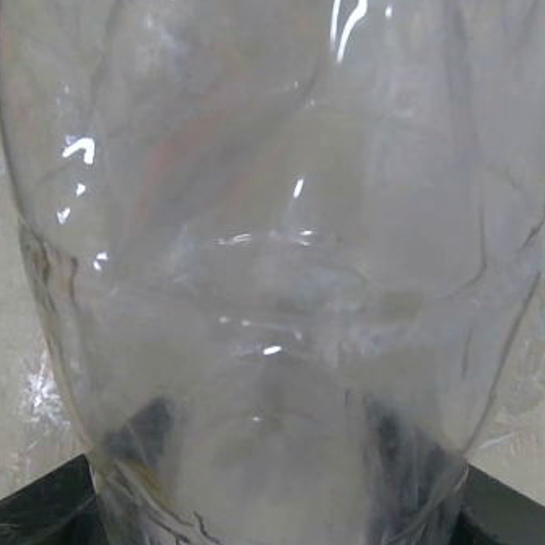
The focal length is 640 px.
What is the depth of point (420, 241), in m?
0.240
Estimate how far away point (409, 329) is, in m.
0.243
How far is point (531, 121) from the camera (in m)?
0.238
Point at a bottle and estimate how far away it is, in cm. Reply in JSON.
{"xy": [282, 145], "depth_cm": 23.5}
